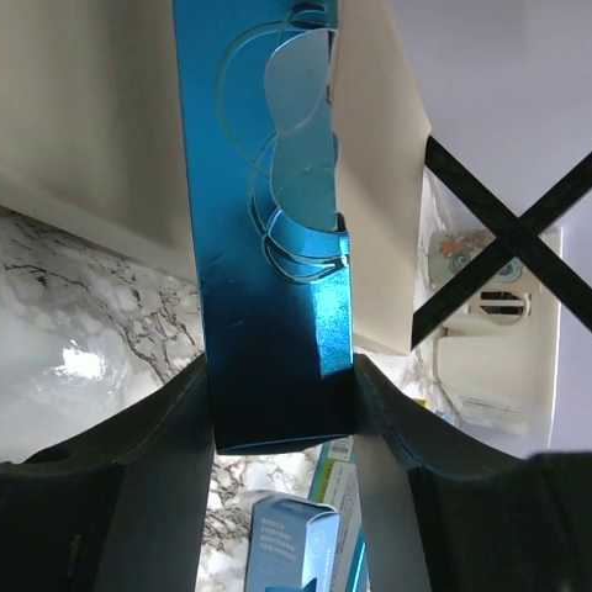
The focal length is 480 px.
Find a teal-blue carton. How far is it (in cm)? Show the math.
Position in the image: (292, 530)
Opposite edges: (250, 542), (334, 550)
Span in the image = √((334 − 250)² + (550 − 542)²) = 84 px
Physical span ≈ 4.7 cm
Distance = focal length × physical span ÷ span in the image = 480 × 4.7 ÷ 84 = 26.9 cm
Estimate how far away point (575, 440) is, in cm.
91.9
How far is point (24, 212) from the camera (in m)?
0.133
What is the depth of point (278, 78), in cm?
11.9
